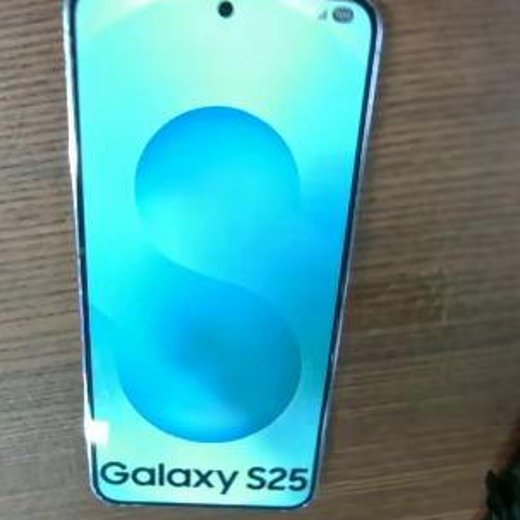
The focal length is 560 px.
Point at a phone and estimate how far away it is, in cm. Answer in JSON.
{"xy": [220, 78], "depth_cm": 12.9}
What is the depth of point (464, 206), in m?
0.15
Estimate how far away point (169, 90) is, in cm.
12.9
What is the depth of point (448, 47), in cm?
13.7
